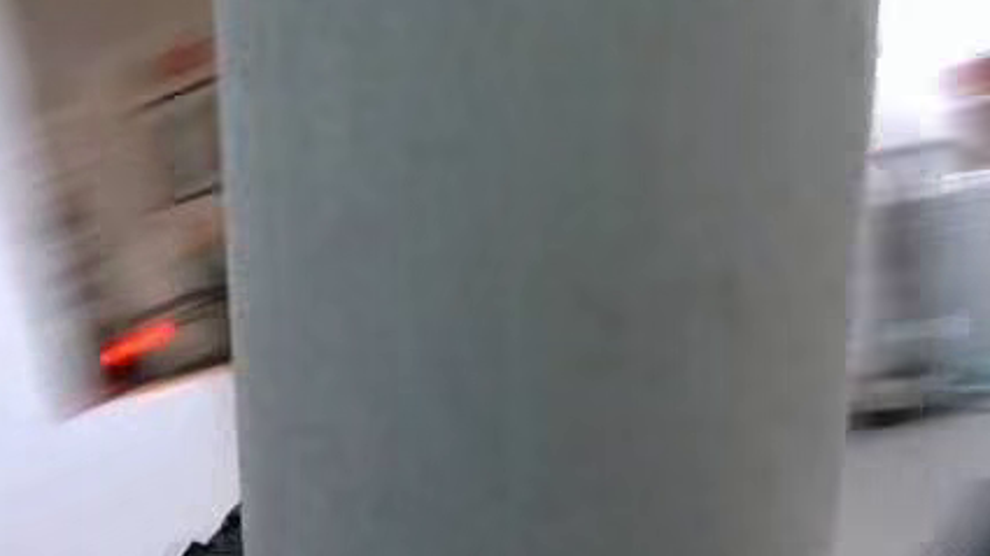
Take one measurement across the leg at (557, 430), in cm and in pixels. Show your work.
Real size ≈ 3.9 cm
Opposite edges: (241, 430), (844, 430)
Apparent size = 844 − 241 = 603 px
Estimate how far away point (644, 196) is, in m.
0.052
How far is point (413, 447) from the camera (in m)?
0.054
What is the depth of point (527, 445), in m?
0.054
